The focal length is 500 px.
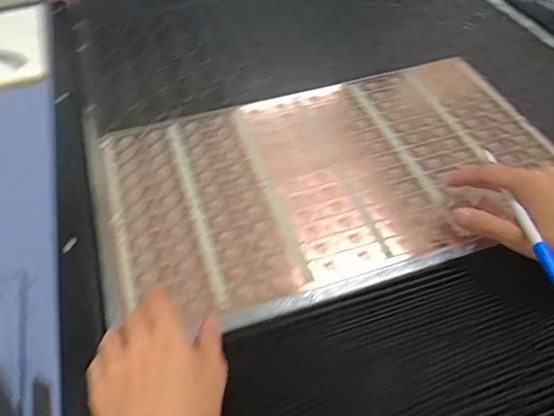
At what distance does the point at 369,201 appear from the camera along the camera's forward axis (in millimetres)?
557

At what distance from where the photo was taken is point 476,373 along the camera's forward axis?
41.5 centimetres

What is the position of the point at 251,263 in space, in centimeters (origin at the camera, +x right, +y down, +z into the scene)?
(-2.5, 5.4, 49.6)

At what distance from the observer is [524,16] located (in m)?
0.802

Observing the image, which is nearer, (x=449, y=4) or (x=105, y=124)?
(x=105, y=124)

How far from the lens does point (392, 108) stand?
0.655m

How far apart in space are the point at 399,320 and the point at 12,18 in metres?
0.781

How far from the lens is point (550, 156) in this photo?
1.922ft

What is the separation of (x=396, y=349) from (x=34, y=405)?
0.300 metres

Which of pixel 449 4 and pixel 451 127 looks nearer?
pixel 451 127

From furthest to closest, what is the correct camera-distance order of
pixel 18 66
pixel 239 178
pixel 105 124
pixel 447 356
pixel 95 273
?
1. pixel 18 66
2. pixel 105 124
3. pixel 239 178
4. pixel 95 273
5. pixel 447 356

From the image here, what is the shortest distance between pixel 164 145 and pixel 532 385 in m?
0.463

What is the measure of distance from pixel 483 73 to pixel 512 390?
0.476 meters

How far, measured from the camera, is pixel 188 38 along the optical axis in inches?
31.12

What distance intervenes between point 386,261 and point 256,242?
0.131 meters

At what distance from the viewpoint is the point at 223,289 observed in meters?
0.477

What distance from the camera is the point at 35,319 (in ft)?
1.505

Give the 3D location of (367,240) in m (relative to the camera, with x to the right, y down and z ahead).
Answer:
(0.093, 0.033, 0.514)

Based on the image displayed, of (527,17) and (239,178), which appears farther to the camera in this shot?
(527,17)

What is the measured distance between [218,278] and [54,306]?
153mm

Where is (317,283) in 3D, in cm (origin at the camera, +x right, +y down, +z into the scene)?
(3.9, 7.3, 48.1)

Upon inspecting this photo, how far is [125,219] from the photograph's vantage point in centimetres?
54.3

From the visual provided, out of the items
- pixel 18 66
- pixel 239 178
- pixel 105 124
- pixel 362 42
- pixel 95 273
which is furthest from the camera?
pixel 362 42
